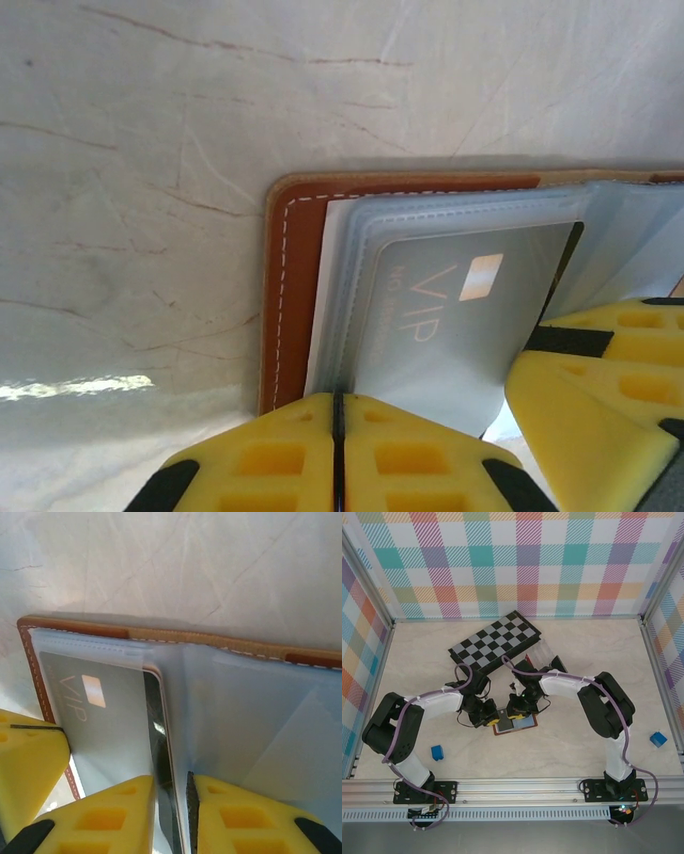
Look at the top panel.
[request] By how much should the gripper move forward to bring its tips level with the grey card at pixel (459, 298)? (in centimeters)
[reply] 1.0 cm
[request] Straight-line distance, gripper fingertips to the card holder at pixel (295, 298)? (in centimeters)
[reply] 3.3 cm
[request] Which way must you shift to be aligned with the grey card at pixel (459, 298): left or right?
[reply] right
